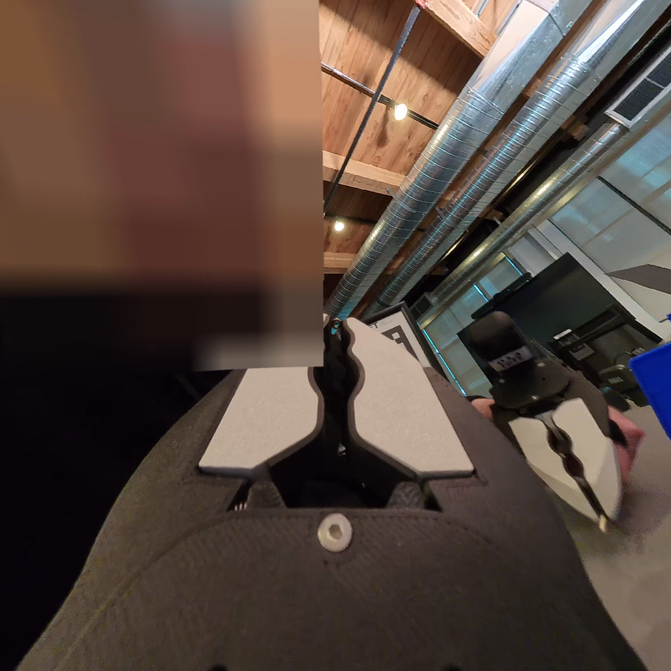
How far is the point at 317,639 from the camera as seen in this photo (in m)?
0.04

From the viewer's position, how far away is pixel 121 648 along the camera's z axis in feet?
0.13

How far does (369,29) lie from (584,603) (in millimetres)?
3130

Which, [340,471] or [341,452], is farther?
[341,452]

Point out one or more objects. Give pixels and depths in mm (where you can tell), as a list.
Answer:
- small dark nut [336,320]
- screw [603,524]: 188 mm

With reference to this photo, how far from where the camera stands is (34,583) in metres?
0.17

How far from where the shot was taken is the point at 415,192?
2875 mm

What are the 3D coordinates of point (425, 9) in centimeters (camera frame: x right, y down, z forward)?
(61.5, -223.1, 192.5)

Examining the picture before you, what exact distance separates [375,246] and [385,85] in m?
1.46

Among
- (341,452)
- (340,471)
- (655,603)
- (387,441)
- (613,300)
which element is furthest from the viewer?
(613,300)

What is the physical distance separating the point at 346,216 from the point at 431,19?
179.4 centimetres

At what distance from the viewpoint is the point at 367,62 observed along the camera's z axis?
2280 mm

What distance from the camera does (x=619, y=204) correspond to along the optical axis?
12.230 feet

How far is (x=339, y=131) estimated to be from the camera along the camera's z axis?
2.66m

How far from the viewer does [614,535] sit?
20.6cm

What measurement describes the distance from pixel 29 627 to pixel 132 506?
9.02 inches

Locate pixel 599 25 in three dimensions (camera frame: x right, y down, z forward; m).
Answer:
(2.072, -2.430, 2.206)

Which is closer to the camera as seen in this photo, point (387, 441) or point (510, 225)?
point (387, 441)
